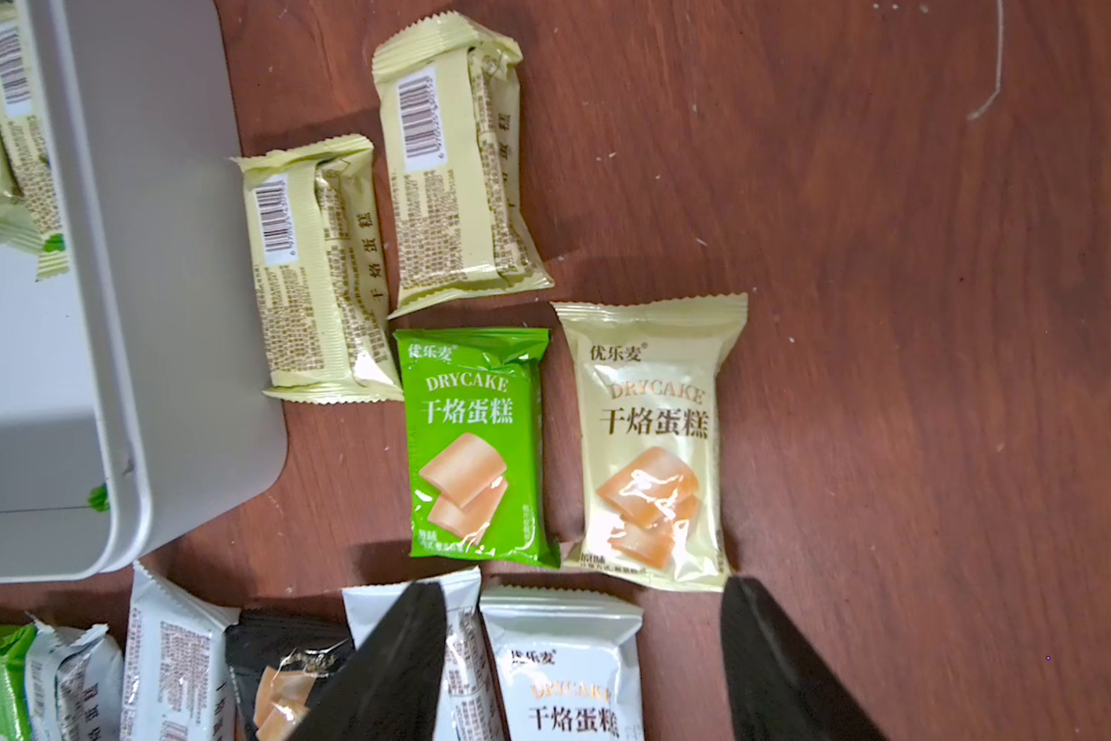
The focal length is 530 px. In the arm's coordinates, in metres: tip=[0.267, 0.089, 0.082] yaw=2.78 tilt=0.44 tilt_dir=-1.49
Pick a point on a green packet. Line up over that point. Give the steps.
Green packet: at (473, 405)
Where the gripper would land: (634, 496)
Gap right in the image: about -0.051 m
Gap up in the image: about 0.020 m
Image right, in the arm's axes = (cos(yaw), sin(yaw)) = (cos(2.78), sin(2.78)) = (-0.935, 0.354)
Image up, in the arm's axes = (-sin(yaw), cos(yaw)) = (-0.354, -0.935)
Move = gap right * image right + gap up * image up = -0.051 * (-0.935, 0.354) + 0.020 * (-0.354, -0.935) = (0.041, -0.037) m
Goal = tip + move = (0.267, 0.089) + (0.041, -0.037) = (0.308, 0.052) m
Length of the move = sqrt(0.041^2 + (-0.037)^2) = 0.055 m
Lined up to begin with (within 0.02 m)? 0.055 >= 0.02, so no
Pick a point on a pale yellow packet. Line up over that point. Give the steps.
Pale yellow packet: at (650, 353)
Where the gripper would land: (634, 496)
Gap right in the image: about 0.004 m
Gap up in the image: about 0.038 m
Image right, in the arm's axes = (cos(yaw), sin(yaw)) = (cos(2.78), sin(2.78)) = (-0.935, 0.354)
Image up, in the arm's axes = (-sin(yaw), cos(yaw)) = (-0.354, -0.935)
Move = gap right * image right + gap up * image up = 0.004 * (-0.935, 0.354) + 0.038 * (-0.354, -0.935) = (-0.017, -0.034) m
Goal = tip + move = (0.267, 0.089) + (-0.017, -0.034) = (0.250, 0.055) m
Length of the move = sqrt((-0.017)^2 + (-0.034)^2) = 0.038 m
Lined up to begin with (within 0.02 m)? 0.038 >= 0.02, so no
